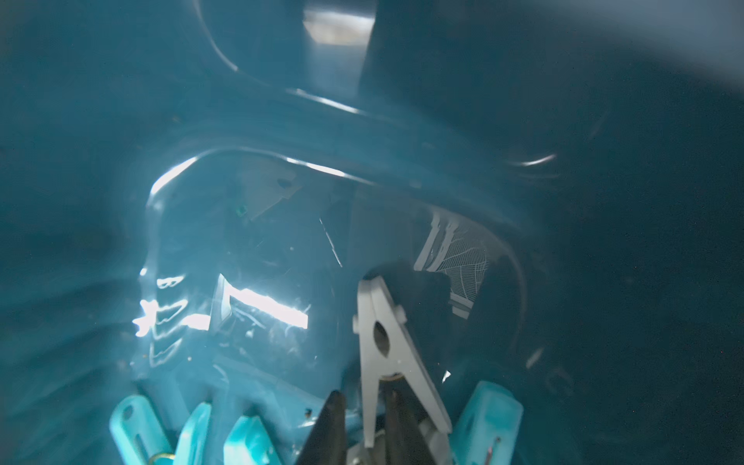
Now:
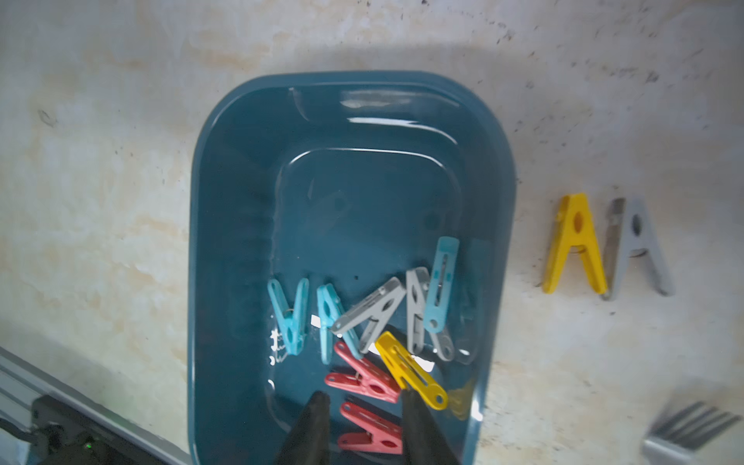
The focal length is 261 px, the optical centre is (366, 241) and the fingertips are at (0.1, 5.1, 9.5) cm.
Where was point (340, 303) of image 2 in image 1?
[274, 460]
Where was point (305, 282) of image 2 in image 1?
[203, 411]
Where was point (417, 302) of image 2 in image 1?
out of view
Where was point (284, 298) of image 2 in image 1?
[158, 428]
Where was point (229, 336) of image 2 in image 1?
out of view
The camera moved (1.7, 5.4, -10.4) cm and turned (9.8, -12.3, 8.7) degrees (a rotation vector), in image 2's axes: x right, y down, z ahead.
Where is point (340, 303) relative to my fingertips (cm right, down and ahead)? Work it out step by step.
Same point in image 1: (274, 460)
Lens distortion: small
Corrected for the turn = (274, 460) rotated by (-9.8, 12.3, -8.7) degrees = (364, 547)
Shift in y = 547 − 303 = 244 px
Pixels from centre = 547 − 241 = 306 px
Depth = (focal length × move down − pixels from centre × move ahead) ÷ shift = (261 × 5.4 − 306 × (-10.4)) ÷ 244 = (1409.4 − (-3182.4)) ÷ 244 = 4591.8 ÷ 244 = 18.8 cm
Right of the camera ≈ -1.9 cm
Down from the camera ≈ 4.1 cm
Offset = (right, down, depth) − fingertips = (-1.9, 4.1, 18.8) − (0.1, 5.1, 9.5) = (-2.0, -1.0, 9.3) cm
Between the fingers? no
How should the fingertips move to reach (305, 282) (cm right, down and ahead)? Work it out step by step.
Same point in image 1: (203, 411)
Lens distortion: small
Corrected for the turn = (203, 411) rotated by (-9.8, 12.3, -8.7) degrees = (287, 482)
Shift in y = 482 − 282 = 200 px
Pixels from centre = 482 − 241 = 241 px
Depth = (focal length × move down − pixels from centre × move ahead) ÷ shift = (261 × 5.4 − 241 × (-10.4)) ÷ 200 = (1409.4 − (-2506.4)) ÷ 200 = 3915.8 ÷ 200 = 19.6 cm
Right of the camera ≈ -4.6 cm
Down from the camera ≈ 2.8 cm
Offset = (right, down, depth) − fingertips = (-4.6, 2.8, 19.6) − (0.1, 5.1, 9.5) = (-4.7, -2.3, 10.1) cm
Between the fingers? no
